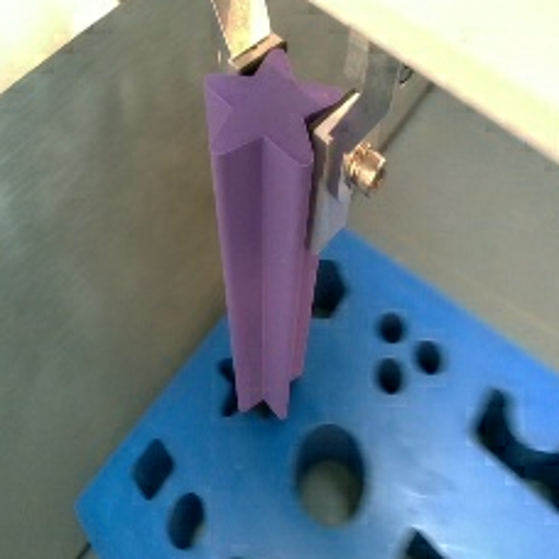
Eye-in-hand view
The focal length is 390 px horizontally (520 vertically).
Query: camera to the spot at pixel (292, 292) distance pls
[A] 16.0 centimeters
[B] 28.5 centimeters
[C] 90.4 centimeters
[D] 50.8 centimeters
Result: A
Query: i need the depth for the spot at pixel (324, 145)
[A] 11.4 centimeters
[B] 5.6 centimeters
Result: A
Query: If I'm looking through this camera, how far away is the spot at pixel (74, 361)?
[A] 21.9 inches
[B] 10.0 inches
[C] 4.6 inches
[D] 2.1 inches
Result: B
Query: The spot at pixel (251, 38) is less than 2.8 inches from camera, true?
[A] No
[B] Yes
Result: A
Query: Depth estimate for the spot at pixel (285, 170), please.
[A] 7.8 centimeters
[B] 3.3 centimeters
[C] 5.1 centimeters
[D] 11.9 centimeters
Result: D
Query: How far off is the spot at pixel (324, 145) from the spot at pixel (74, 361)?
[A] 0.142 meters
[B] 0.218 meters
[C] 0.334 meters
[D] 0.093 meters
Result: B
